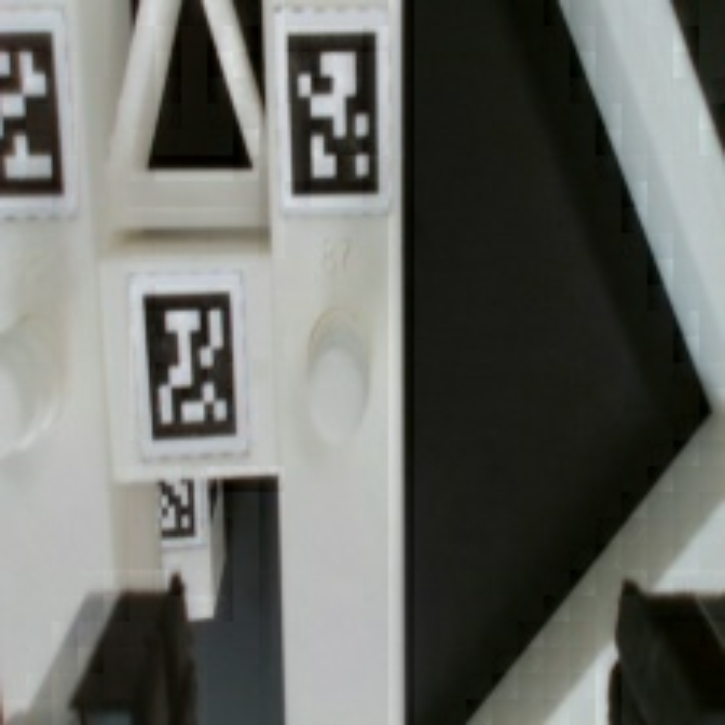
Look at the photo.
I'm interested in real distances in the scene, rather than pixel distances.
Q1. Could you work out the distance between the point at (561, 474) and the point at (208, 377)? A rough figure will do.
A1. 7 inches.

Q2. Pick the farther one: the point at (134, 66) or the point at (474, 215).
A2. The point at (474, 215).

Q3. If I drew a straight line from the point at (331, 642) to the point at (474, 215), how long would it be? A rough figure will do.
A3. 5 inches.

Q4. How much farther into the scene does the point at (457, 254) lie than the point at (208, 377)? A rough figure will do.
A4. 4 inches.

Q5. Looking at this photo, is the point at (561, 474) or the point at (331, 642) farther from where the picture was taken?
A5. The point at (561, 474).

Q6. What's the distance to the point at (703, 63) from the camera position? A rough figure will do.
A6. 8 inches.

